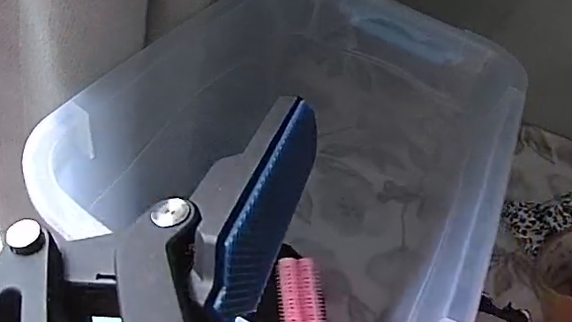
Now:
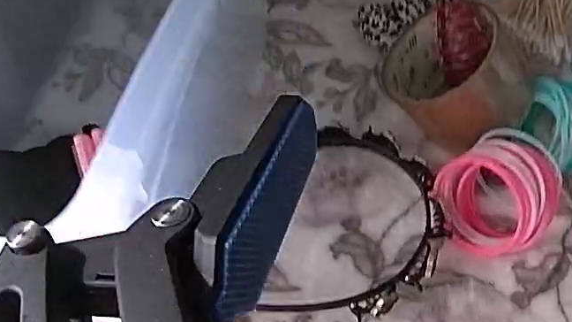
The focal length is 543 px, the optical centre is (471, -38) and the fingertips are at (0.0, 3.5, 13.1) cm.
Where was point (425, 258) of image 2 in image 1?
out of view
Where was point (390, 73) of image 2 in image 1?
[539, 268]
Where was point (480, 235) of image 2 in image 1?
out of view
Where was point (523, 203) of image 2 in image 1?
out of view
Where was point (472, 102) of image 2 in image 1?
out of view
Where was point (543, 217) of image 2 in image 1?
out of view
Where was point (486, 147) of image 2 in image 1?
out of view
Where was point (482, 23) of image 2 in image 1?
out of view
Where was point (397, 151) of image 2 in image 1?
out of view
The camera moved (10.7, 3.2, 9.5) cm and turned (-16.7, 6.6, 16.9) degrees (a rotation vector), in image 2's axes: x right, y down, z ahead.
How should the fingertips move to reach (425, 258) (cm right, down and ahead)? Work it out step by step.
In image 1: out of view, so can't triangulate
Estimated depth ≈ 26.4 cm
Right of the camera ≈ -2.5 cm
Down from the camera ≈ 16.1 cm
Offset = (right, down, depth) − fingertips = (-2.5, 16.1, 26.4) − (0.0, 3.5, 13.1) = (-2.5, 12.6, 13.3) cm
Would closing now pinch that exact spot? no
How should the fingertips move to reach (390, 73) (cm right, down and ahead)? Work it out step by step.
In image 1: (539, 268)
Lens distortion: too large to triangulate
Estimated depth ≈ 33.7 cm
Right of the camera = (x − centre x) × depth ÷ focal length = (390 − 471) × 33.7 ÷ 543 = -5.0 cm
Down from the camera = (y − centre y) × depth ÷ focal length = (73 − (-38)) × 33.7 ÷ 543 = 6.9 cm
Offset = (right, down, depth) − fingertips = (-5.0, 6.9, 33.7) − (0.0, 3.5, 13.1) = (-5.0, 3.4, 20.6) cm
Would closing now pinch that exact spot? no
